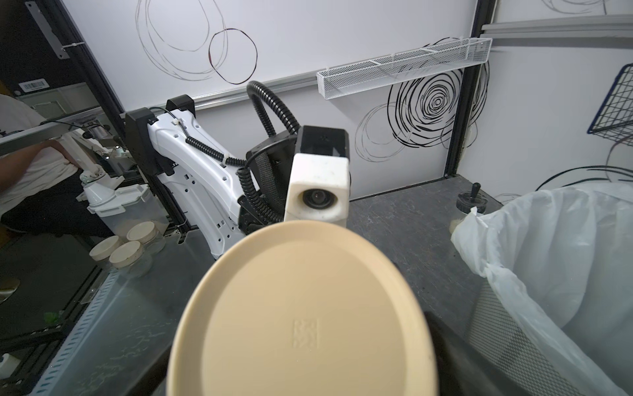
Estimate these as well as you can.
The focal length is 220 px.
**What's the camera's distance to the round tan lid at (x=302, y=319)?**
About 7.0 centimetres

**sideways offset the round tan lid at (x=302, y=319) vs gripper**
Left by 0.3 centimetres

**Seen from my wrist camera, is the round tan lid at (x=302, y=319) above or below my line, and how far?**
Up by 2.4 centimetres

